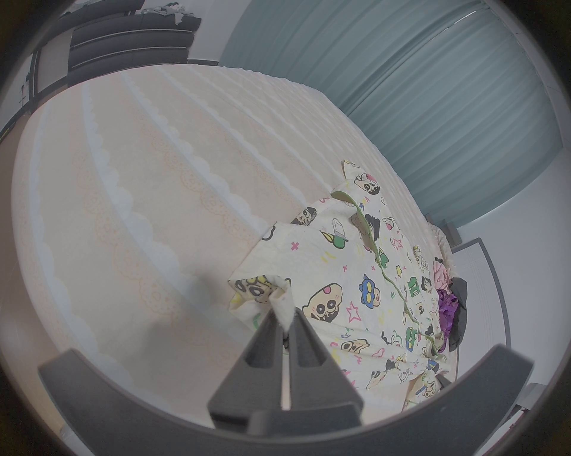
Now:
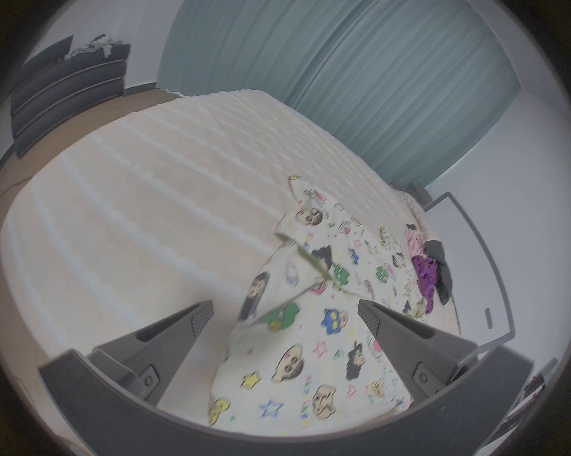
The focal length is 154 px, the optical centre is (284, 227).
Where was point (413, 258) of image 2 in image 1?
[438, 290]
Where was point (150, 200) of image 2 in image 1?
[199, 120]
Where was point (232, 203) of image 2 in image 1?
[282, 154]
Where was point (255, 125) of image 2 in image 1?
[312, 111]
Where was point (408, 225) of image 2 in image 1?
[436, 258]
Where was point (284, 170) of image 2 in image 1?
[335, 153]
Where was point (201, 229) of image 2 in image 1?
[244, 160]
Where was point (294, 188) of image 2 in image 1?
[345, 170]
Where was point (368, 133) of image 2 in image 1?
[413, 157]
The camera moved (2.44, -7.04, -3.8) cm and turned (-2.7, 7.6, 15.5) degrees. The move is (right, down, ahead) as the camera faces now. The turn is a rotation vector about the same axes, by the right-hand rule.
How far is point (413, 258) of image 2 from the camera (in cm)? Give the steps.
Match in image 1: (438, 290)
Lens distortion: too large to triangulate
Depth ≈ 55.8 cm
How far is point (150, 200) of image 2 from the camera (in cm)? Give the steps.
Match in image 1: (199, 120)
Lens distortion: too large to triangulate
Depth ≈ 17.2 cm
